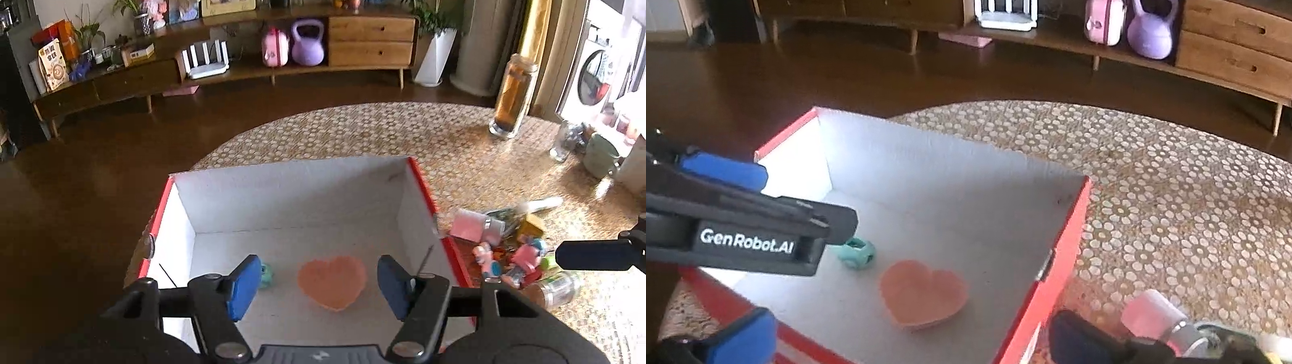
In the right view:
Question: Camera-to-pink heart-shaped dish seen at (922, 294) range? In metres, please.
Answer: 0.366

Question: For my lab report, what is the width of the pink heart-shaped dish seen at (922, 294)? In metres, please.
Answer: 0.071

